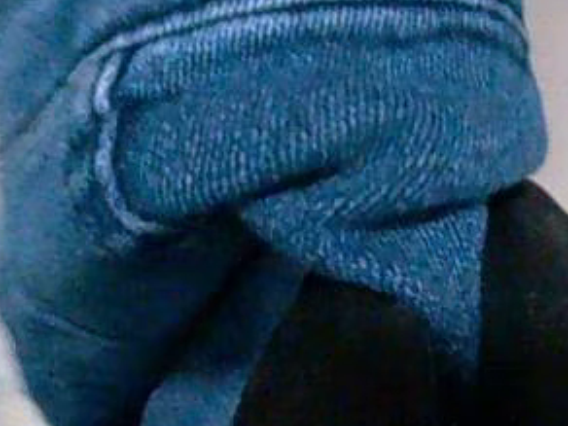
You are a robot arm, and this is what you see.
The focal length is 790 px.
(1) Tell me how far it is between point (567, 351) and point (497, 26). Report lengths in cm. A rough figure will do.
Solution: 3 cm
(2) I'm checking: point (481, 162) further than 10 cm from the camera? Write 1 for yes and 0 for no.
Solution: 0
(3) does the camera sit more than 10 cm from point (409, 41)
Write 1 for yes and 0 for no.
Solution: 0
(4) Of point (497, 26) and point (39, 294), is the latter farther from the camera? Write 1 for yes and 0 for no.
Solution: 1
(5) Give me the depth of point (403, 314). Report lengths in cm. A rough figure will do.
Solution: 6 cm
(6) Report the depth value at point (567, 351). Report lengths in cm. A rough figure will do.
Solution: 6 cm
